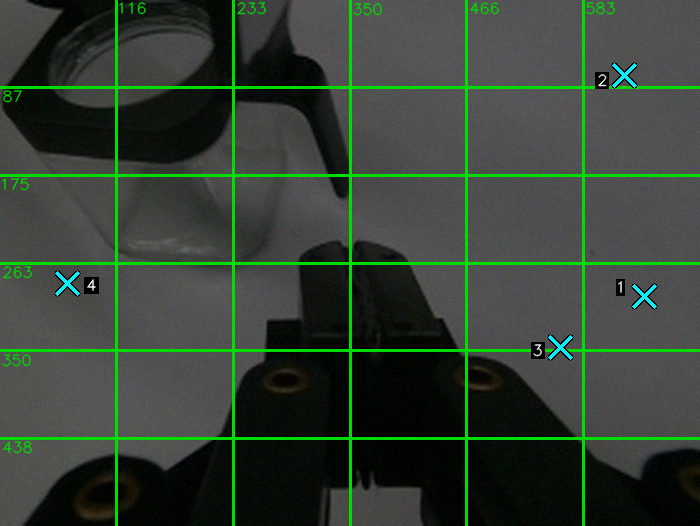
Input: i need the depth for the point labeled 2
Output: Looks like 265 mm.
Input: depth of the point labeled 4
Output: Roughly 225 mm.
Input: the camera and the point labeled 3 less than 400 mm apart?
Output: yep
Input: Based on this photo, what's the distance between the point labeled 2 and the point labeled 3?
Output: Best guess: 143 mm.
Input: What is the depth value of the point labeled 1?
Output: Depth: 208 mm.
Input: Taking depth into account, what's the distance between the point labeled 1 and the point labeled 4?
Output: It's about 224 mm.
